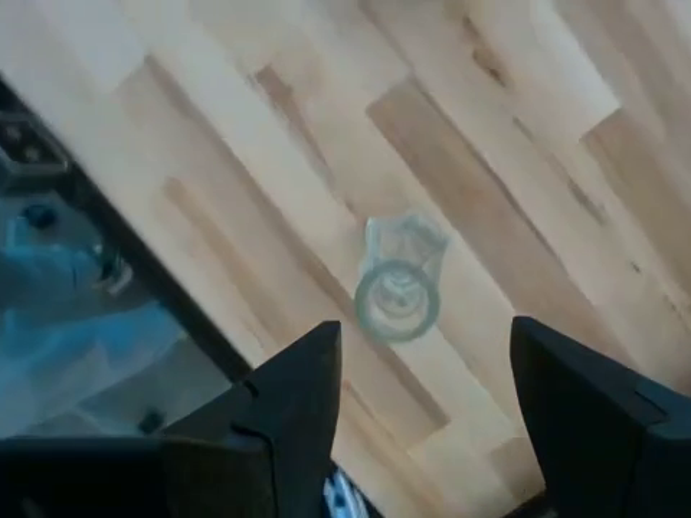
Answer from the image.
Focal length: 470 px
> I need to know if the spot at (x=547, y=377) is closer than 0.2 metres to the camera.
yes
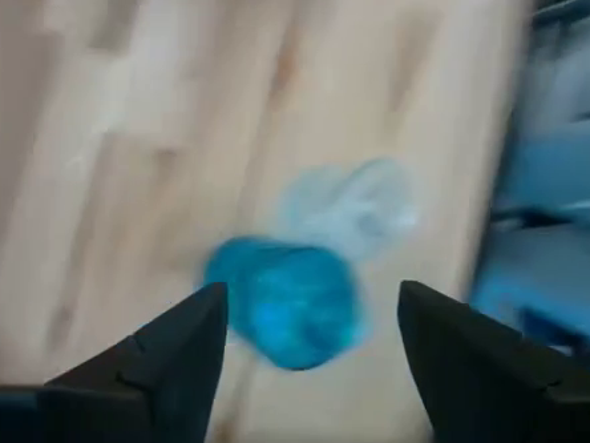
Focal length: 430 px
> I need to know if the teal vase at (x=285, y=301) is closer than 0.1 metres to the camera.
no
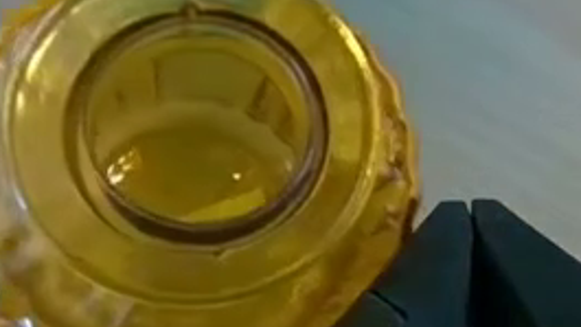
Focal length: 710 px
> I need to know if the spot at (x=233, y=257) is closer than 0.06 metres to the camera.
no
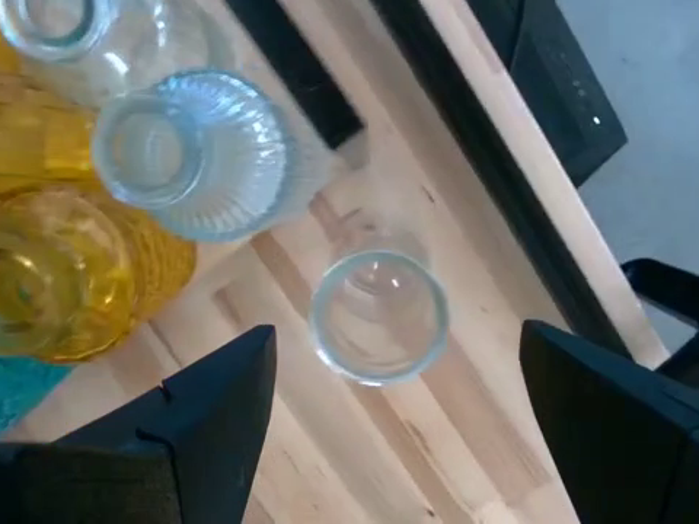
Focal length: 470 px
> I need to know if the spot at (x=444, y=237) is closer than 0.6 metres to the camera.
yes
